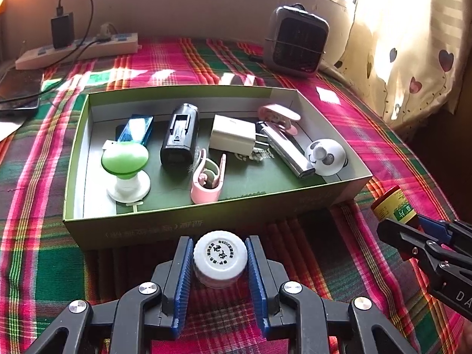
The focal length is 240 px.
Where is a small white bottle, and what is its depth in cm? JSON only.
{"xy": [219, 258], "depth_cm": 10.9}
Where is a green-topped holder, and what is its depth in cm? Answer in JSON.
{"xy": [124, 162], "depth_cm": 14.6}
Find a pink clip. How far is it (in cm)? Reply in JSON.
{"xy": [207, 179], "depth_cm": 17.4}
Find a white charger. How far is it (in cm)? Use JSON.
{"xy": [231, 134], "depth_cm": 20.4}
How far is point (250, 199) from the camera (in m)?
0.140
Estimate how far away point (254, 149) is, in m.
0.227
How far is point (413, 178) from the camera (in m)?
0.265
